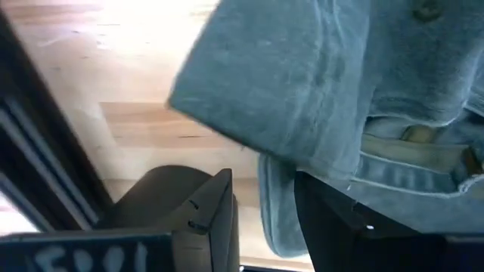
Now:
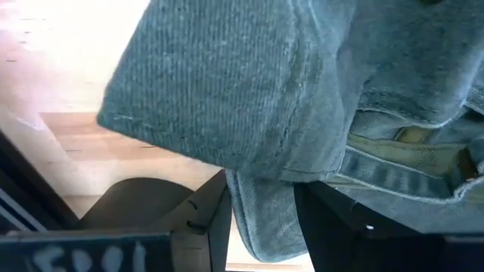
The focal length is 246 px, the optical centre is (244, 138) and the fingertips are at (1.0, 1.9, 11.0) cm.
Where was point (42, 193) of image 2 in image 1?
[90, 174]
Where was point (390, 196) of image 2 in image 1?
[398, 192]
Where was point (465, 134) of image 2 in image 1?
[468, 135]
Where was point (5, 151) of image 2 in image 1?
[68, 137]
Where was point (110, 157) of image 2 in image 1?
[151, 145]
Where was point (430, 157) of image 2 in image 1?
[436, 155]
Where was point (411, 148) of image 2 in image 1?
[418, 147]
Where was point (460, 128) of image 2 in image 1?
[463, 130]
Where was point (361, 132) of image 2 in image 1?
[372, 132]
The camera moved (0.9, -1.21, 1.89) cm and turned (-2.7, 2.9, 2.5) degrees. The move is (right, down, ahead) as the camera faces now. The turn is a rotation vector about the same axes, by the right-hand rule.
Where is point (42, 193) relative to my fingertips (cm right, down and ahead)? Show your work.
In image 1: (90, 174)
Lens distortion: small
Without the rotation = (90, 174) rotated by (2.7, -2.9, -2.5) degrees = (75, 170)
Disparity in x = 75 - 42 = 33 px
Pixels from centre = 75 - 244 = -169 px
Depth = (focal length × move right - pixels from centre × move ahead) / disparity = (246 × 0.9 - (-169) × 1.89) / 33 = (221.4 - (-319.41)) / 33 = 540.81 / 33 = 16.4 cm
Right of the camera = (x - centre x) × depth / focal length = (42 - 244) × 16.4 / 246 = -13.5 cm
Down from the camera = (y - centre y) × depth / focal length = (193 - 138) × 16.4 / 246 = 3.7 cm
From the fingertips = (right, down, depth) - fingertips = (-13.5, 3.7, 16.4) - (1.0, 1.9, 11.0) = (-14.5, 1.8, 5.4) cm
Between the fingers? no
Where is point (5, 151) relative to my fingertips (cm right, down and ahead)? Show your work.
In image 1: (68, 137)
Lens distortion: small
Without the rotation = (68, 137) rotated by (2.7, -2.9, -2.5) degrees = (48, 133)
Disparity in x = 48 - 5 = 43 px
Pixels from centre = 48 - 244 = -196 px
Depth = (focal length × move right - pixels from centre × move ahead) / disparity = (246 × 0.9 - (-196) × 1.89) / 43 = (221.4 - (-370.44)) / 43 = 591.84 / 43 = 13.8 cm
Right of the camera ≈ -13.6 cm
Down from the camera ≈ 0.8 cm
From the fingertips = (right, down, depth) - fingertips = (-13.6, 0.8, 13.8) - (1.0, 1.9, 11.0) = (-14.6, -1.1, 2.8) cm
Between the fingers? no
